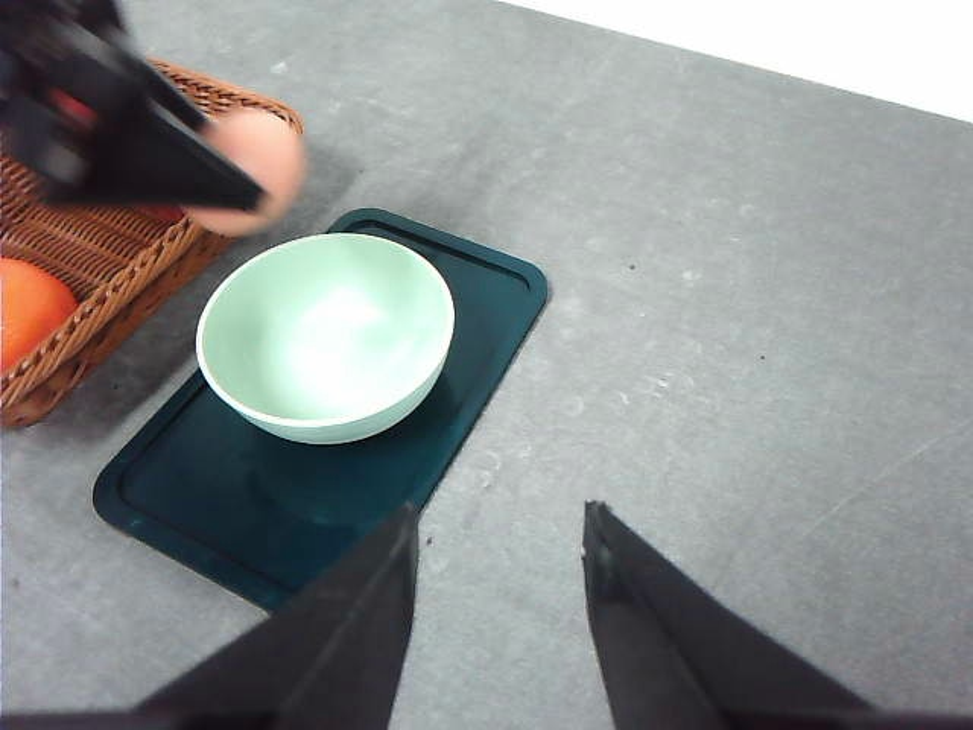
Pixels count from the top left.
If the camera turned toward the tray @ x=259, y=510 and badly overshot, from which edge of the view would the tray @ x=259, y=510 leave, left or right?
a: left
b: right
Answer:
b
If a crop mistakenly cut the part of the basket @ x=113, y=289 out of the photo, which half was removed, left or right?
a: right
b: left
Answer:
b
